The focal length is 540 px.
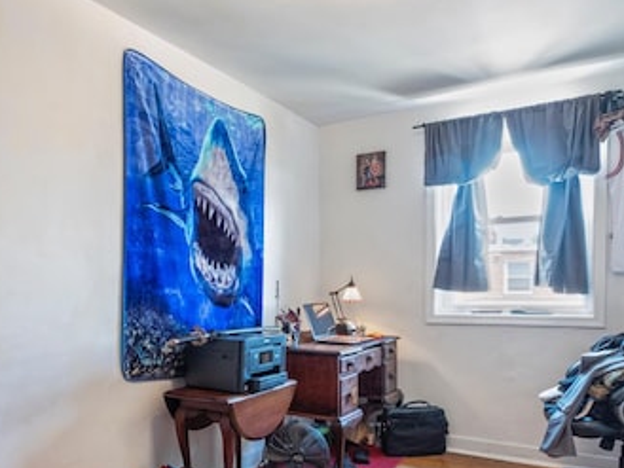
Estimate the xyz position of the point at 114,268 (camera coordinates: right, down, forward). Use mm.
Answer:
(-917, 158, 2387)

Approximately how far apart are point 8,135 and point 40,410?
42.9 inches

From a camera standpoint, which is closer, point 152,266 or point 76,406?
point 76,406

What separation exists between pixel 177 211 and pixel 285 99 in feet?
4.82

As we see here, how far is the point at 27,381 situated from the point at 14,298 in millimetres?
334

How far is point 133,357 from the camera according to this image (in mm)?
2449

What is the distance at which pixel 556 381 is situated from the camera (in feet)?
12.5

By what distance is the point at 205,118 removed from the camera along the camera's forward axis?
3.06 m

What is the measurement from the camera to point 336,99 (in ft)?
13.0

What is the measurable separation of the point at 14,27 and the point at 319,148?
9.34 ft

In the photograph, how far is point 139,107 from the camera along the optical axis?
2564mm

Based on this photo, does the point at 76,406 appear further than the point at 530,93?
No

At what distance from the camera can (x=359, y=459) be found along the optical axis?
358 centimetres

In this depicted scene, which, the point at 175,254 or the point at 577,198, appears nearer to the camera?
the point at 175,254

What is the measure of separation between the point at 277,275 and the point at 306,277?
47 centimetres

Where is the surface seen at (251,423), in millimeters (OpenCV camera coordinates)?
(-303, 916, 2563)

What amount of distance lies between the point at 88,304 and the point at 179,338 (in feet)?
2.00

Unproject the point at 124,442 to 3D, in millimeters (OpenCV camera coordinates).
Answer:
(-879, 977, 2380)

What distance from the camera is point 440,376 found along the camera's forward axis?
406cm

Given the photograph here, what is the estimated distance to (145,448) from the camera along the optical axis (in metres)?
2.51

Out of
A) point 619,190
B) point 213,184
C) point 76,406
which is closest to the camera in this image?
point 76,406

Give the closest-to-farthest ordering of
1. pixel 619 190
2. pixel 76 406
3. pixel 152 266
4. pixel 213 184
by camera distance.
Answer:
1. pixel 76 406
2. pixel 152 266
3. pixel 213 184
4. pixel 619 190

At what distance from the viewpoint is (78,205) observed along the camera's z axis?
7.31 ft
